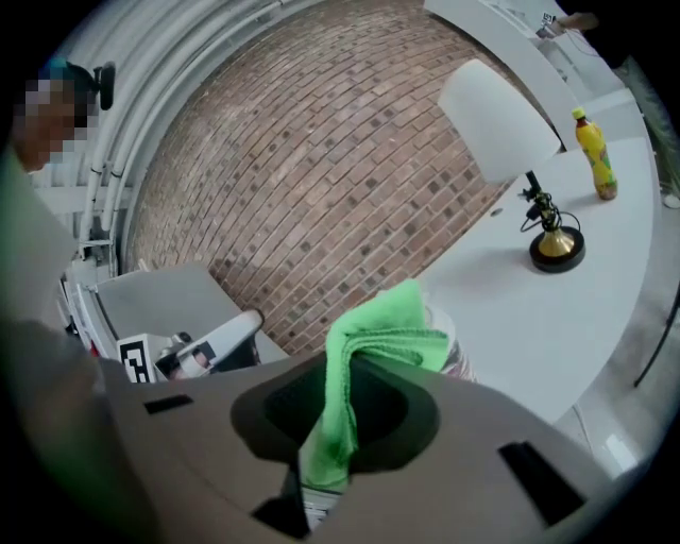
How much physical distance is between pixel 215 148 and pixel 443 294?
1.186 meters

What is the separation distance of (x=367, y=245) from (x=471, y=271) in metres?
0.379

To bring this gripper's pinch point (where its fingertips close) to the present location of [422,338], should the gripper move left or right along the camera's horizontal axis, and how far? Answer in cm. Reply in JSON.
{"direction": "right", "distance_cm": 6.3}

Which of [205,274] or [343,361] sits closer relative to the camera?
[343,361]

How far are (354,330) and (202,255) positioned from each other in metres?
0.982

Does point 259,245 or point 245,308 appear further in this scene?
point 245,308

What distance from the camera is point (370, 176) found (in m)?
0.565

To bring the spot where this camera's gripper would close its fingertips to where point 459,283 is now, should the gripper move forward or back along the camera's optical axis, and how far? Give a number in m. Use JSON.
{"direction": "forward", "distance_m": 0.293}

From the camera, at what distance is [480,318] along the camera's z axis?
265 mm

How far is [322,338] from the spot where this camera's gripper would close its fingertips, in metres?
0.708

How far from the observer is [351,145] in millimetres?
538

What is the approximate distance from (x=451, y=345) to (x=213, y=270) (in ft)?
3.250

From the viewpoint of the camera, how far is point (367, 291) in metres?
0.677

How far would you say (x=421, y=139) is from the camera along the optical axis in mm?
509

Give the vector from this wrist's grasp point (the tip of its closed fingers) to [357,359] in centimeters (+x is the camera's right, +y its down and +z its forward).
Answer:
(1.7, 0.3, -1.2)

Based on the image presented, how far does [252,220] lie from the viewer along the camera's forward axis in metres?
0.638

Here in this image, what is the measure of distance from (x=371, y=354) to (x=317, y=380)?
0.128ft

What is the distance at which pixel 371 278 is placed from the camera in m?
0.662

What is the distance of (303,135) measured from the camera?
537mm

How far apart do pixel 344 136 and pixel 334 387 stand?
761 mm

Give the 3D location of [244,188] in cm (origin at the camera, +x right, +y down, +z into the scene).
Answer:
(-44.0, -37.5, 60.6)

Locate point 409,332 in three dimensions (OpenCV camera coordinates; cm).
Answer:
(4.6, 4.1, 10.1)

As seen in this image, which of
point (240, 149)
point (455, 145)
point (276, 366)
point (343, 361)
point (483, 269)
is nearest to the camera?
point (276, 366)

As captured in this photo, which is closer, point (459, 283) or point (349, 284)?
point (459, 283)

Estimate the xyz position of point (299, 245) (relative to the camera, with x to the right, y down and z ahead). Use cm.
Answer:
(-18.2, -10.9, 65.0)

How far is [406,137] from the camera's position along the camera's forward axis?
51.3 cm

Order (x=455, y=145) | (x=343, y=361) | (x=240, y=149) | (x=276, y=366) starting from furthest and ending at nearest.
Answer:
1. (x=240, y=149)
2. (x=455, y=145)
3. (x=343, y=361)
4. (x=276, y=366)
